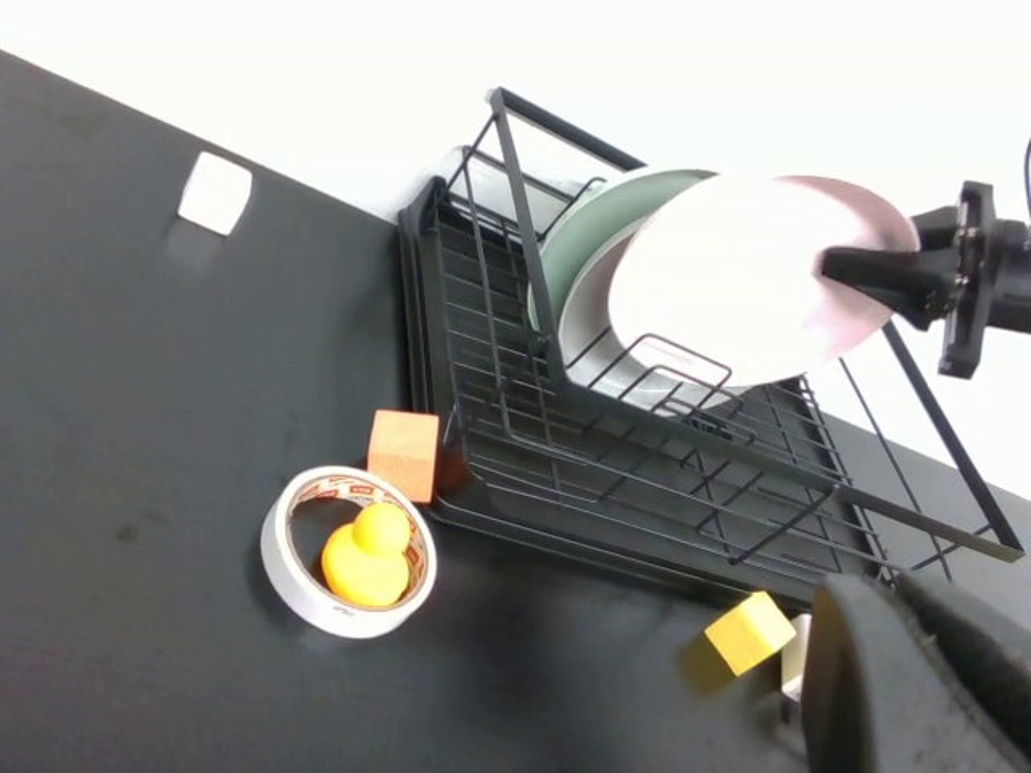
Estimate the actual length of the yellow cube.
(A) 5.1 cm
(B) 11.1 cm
A
